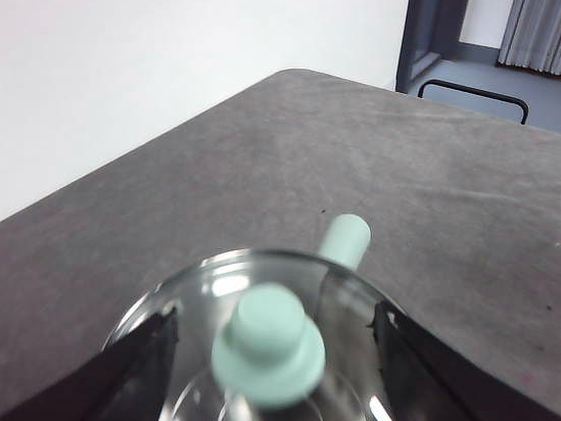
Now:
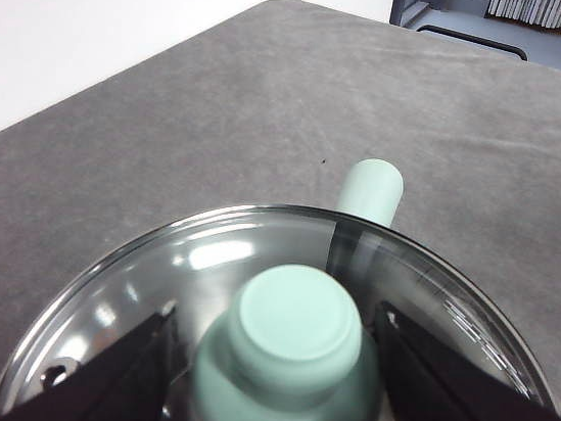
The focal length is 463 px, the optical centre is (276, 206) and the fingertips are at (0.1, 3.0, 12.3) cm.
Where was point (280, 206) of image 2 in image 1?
[272, 251]
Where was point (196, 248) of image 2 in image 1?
[215, 282]
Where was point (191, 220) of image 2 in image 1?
[211, 261]
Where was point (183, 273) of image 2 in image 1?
[209, 299]
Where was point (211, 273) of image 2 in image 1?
[227, 298]
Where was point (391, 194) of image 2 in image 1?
[359, 243]
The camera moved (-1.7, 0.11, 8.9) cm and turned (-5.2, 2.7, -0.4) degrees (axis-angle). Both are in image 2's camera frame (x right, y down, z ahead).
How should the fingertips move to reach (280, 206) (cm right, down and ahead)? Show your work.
In image 1: (272, 251)
Lens distortion: small
Without the rotation = (272, 251) rotated by (5.2, -2.7, 0.4) degrees = (250, 209)
Disparity in x = 250 - 280 = -30 px
Pixels from centre = 250 - 276 = -26 px
Depth = (focal length * move right - pixels from centre * move ahead) / disparity = (463 * (-1.7) - (-26) * 8.9) / (-30) = (-787.1 - (-231.4)) / (-30) = -555.7 / (-30) = 18.5 cm
Right of the camera = (x - centre x) * depth / focal length = (280 - 276) * 18.5 / 463 = 0.2 cm
Down from the camera = (y - centre y) * depth / focal length = (206 - 206) * 18.5 / 463 = 0.0 cm
From the fingertips = (right, down, depth) - fingertips = (0.2, 0.0, 18.5) - (0.1, 3.0, 12.3) = (0.1, -3.0, 6.2) cm
Between the fingers? no
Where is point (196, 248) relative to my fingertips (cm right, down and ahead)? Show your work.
In image 1: (215, 282)
Lens distortion: small
Without the rotation = (215, 282) rotated by (5.2, -2.7, 0.4) degrees = (193, 239)
Disparity in y = 239 - 248 = -9 px, too small to triangulate
Depth: about 18.2 cm
Right of the camera = (x - centre x) * depth / focal length = (196 - 276) * 18.2 / 463 = -3.1 cm
Down from the camera = (y - centre y) * depth / focal length = (248 - 206) * 18.2 / 463 = 1.7 cm
From the fingertips = (right, down, depth) - fingertips = (-3.1, 1.7, 18.2) - (0.1, 3.0, 12.3) = (-3.2, -1.3, 5.9) cm
Between the fingers? no
